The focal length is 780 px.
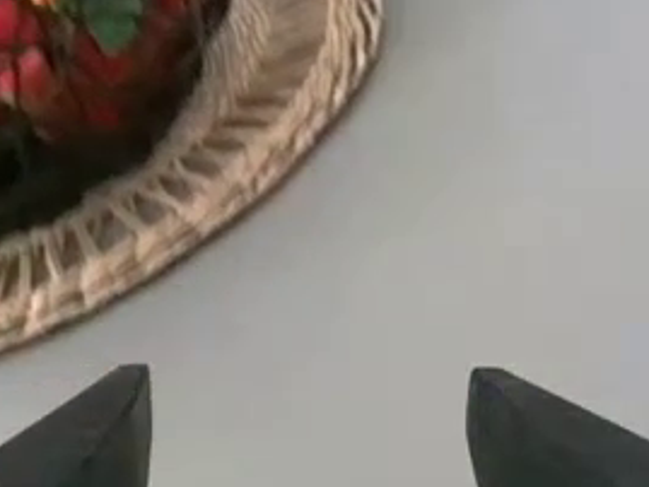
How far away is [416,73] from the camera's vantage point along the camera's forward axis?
0.344 meters

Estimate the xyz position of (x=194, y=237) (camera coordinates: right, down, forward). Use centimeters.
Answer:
(-5.1, -0.2, 30.1)

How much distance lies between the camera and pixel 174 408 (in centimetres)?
24.7

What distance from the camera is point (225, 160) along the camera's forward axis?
33.7 cm

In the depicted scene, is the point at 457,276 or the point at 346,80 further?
the point at 346,80

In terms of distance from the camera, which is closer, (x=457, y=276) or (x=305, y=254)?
(x=457, y=276)

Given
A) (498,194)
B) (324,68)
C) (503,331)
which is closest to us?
(503,331)

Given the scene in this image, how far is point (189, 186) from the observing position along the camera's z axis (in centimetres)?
33.1

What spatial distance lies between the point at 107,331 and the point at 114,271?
2.7cm

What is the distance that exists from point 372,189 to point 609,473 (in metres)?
0.224

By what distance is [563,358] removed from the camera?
0.700ft

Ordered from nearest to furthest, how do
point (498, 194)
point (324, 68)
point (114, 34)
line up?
point (498, 194), point (114, 34), point (324, 68)

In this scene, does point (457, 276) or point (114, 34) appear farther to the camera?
point (114, 34)

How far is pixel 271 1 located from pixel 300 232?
206 millimetres

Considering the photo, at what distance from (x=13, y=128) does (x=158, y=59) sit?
0.232 ft

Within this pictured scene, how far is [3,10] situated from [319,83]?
0.139 m

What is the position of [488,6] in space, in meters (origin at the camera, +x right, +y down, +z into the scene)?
(0.072, -0.107, 0.363)

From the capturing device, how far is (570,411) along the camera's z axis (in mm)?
92

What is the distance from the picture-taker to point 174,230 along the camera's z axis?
30.9 centimetres

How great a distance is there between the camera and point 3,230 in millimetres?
337

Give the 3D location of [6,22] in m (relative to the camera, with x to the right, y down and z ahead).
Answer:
(-0.119, -0.082, 0.281)

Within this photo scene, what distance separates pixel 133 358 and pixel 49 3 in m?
0.138

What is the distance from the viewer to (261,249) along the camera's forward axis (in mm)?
291
